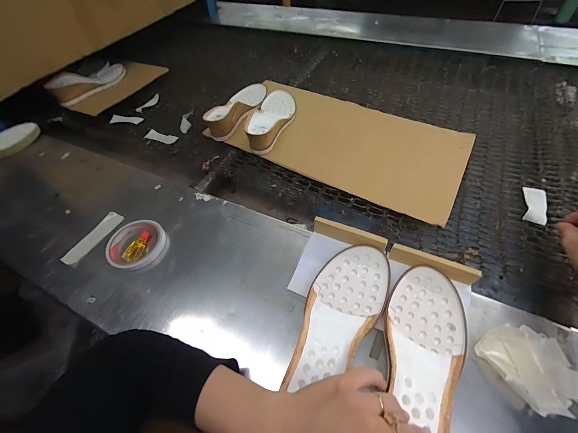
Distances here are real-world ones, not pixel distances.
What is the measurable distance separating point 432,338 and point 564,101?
0.720 meters

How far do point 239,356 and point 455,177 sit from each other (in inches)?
19.81

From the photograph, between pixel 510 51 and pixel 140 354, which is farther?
pixel 510 51

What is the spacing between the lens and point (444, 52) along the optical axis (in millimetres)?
817

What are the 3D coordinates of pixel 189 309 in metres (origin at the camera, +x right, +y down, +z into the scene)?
(-0.141, 0.131, 0.370)

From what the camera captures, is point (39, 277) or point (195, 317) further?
point (39, 277)

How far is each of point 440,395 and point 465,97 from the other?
2.298ft

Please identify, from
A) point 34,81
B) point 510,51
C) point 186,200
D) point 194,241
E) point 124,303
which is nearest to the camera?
point 124,303

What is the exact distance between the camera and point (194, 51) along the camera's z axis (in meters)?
0.916

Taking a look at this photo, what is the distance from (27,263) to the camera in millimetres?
438

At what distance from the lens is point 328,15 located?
1078 millimetres

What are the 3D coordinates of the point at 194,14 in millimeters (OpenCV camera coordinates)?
(-386, -822, 1061)

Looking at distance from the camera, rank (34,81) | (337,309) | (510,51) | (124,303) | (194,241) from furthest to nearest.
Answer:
(510,51) > (34,81) > (194,241) > (124,303) > (337,309)

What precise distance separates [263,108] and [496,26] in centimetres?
86.5

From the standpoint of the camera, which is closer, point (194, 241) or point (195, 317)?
point (195, 317)

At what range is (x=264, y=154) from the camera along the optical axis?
22.62 inches

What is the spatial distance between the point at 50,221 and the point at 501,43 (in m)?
1.269

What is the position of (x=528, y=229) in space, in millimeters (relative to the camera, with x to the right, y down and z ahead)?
(397, 22, 431)

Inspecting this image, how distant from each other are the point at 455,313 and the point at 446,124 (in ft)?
1.607

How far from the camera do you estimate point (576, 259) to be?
0.319m

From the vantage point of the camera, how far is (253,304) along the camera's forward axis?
1.209ft

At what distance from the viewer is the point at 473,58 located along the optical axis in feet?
2.553

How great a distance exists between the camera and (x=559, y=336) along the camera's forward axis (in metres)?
0.319
